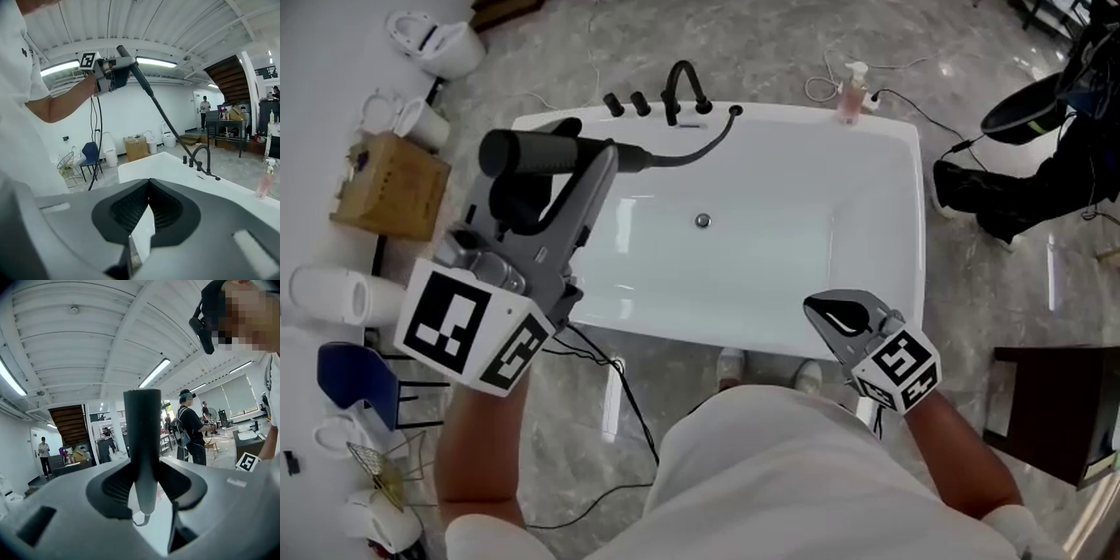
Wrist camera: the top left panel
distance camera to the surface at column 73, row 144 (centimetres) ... 275.1
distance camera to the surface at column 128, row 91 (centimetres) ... 297.3
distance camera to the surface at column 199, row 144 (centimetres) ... 277.1
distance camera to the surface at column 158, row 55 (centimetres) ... 185.5
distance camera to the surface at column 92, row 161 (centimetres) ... 200.1
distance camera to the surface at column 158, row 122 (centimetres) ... 341.4
